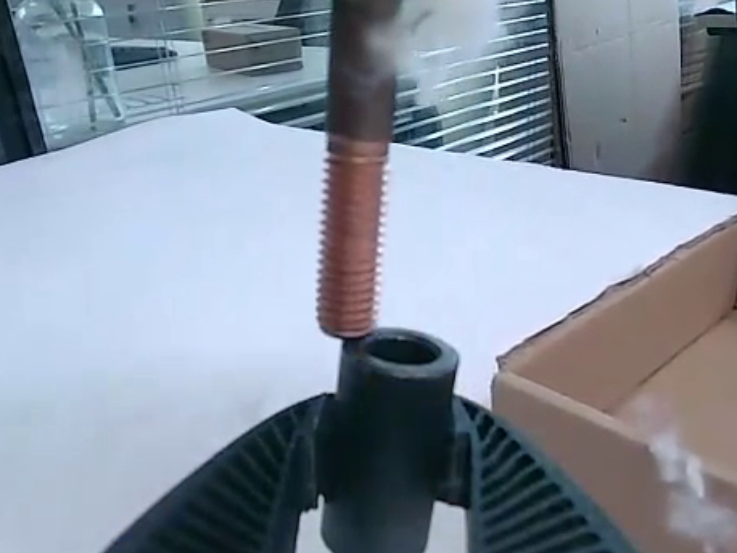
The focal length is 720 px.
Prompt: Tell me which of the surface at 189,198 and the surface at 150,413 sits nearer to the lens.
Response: the surface at 150,413

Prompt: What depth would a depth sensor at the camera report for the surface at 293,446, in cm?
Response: around 10.9 centimetres

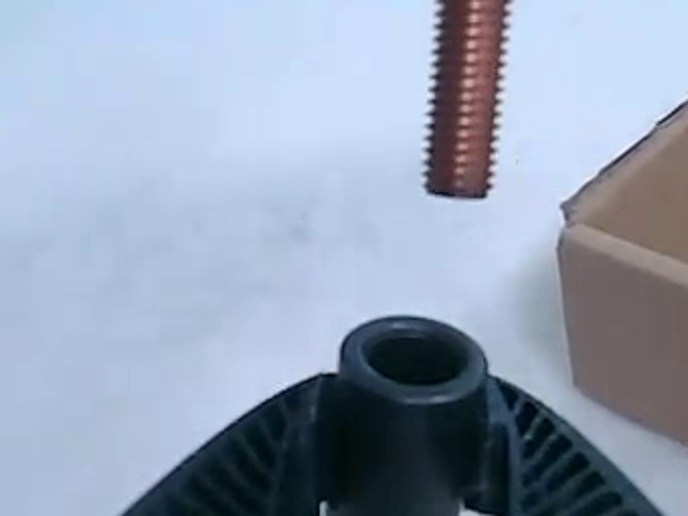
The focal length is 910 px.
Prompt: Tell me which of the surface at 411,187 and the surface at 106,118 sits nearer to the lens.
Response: the surface at 411,187

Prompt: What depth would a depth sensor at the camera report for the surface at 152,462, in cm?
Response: around 19.7 centimetres

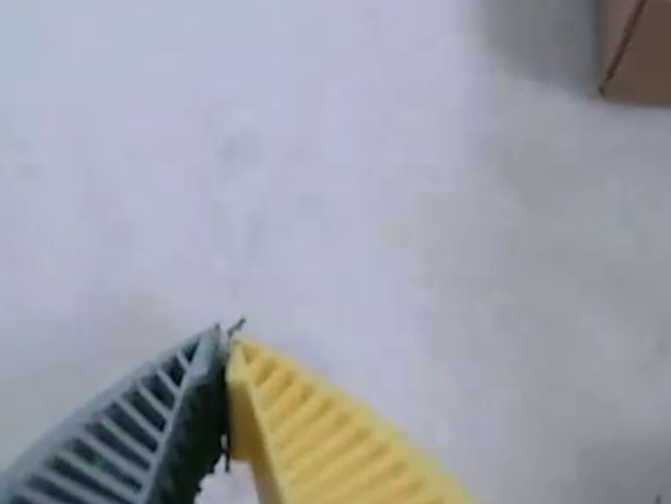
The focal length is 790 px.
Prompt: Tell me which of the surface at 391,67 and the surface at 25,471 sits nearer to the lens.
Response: the surface at 25,471

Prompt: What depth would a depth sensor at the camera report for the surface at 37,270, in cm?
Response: around 18.9 centimetres

